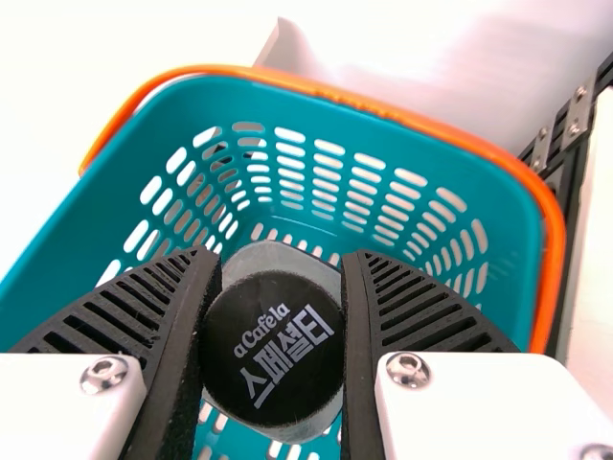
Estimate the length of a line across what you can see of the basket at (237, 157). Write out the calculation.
Physical size ≈ 28.0 cm
Edge pixels: (59, 208), (559, 210)
Apparent size = √((559 - 59)² + (210 - 208)²) = 500 px
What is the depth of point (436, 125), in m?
0.250
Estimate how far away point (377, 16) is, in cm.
52.4
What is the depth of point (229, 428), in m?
0.348
